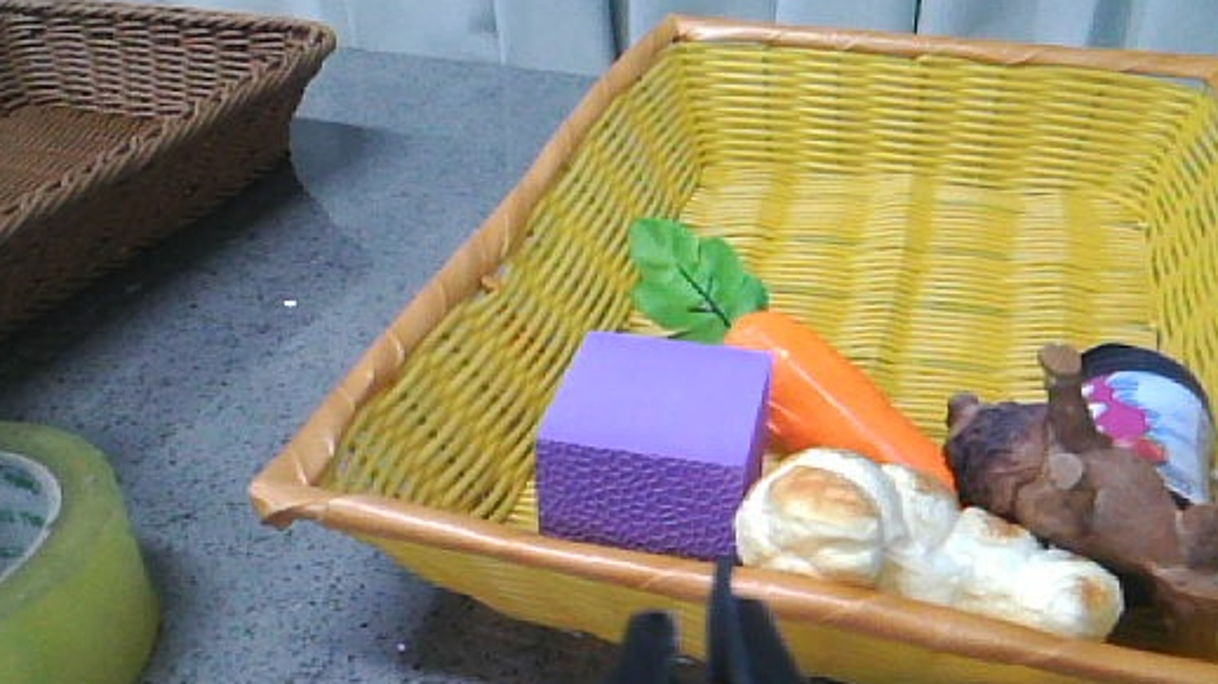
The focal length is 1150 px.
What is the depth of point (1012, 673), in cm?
27.8
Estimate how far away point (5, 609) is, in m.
0.296
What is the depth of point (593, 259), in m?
0.494
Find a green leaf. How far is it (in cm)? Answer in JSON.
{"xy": [694, 290], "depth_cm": 42.9}
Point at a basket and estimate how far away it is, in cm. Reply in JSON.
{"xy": [955, 205], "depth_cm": 58.2}
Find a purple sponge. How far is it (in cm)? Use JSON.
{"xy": [652, 428], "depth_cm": 32.1}
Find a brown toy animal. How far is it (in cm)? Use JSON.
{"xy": [1033, 464], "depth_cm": 31.2}
